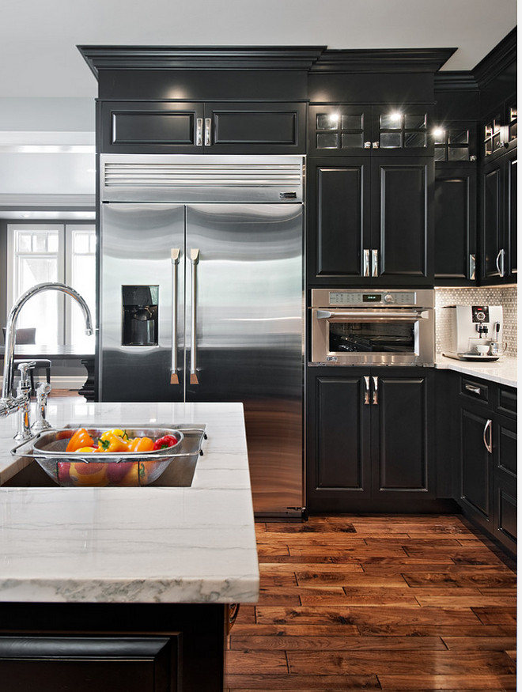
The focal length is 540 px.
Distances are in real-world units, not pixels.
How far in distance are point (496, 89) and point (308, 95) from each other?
1110mm

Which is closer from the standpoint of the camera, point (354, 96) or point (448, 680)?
point (448, 680)

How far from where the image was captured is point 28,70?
342cm

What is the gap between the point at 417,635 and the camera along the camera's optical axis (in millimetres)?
2051

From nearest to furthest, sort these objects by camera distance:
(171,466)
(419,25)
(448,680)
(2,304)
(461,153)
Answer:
1. (171,466)
2. (448,680)
3. (419,25)
4. (461,153)
5. (2,304)

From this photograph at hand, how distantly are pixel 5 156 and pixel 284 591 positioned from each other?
219 inches

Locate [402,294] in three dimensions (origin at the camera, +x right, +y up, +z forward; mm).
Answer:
(862, 314, 3297)

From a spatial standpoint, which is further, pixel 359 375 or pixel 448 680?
pixel 359 375

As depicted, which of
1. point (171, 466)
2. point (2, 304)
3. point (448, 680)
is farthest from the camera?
point (2, 304)

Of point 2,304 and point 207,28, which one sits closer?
point 207,28

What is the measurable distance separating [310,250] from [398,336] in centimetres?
76

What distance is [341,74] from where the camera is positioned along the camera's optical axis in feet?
10.8

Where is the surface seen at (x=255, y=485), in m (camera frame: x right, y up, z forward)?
(-0.04, -0.85, 3.28)

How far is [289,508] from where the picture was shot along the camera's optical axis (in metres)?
3.25

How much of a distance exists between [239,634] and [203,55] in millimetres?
3022

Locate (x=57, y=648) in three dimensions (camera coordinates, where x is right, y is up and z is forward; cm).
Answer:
(-28, -41, 73)

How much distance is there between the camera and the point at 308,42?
307 centimetres

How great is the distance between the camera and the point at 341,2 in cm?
266

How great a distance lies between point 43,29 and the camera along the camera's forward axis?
115 inches

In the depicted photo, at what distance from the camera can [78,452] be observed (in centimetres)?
118

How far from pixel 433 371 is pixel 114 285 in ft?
6.55

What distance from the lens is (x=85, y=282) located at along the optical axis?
879cm

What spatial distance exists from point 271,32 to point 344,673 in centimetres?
305
